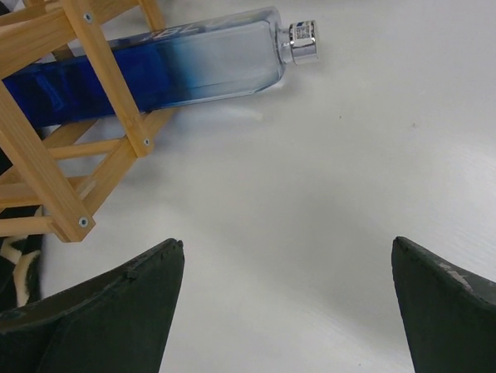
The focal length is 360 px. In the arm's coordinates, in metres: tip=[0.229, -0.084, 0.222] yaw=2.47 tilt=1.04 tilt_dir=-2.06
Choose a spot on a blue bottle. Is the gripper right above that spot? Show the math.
Blue bottle: pixel (182, 71)
Spot straight below the gripper: (351, 246)
Error right in the picture ~ -0.134 m
Error up in the picture ~ 0.156 m
Picture right, in the arm's axes = (cos(yaw), sin(yaw)) = (cos(2.47), sin(2.47)) = (-0.783, 0.622)
Picture up, in the arm's axes = (-sin(yaw), cos(yaw)) = (-0.622, -0.783)
Move = error right * picture right + error up * picture up = -0.134 * (-0.783, 0.622) + 0.156 * (-0.622, -0.783) = (0.008, -0.205) m
Target = tip + move = (0.229, -0.084) + (0.008, -0.205) = (0.237, -0.289) m
Length of the move = sqrt(0.008**2 + (-0.205)**2) = 0.205 m
Lined up (within 0.02 m)? 0.205 >= 0.02, so no
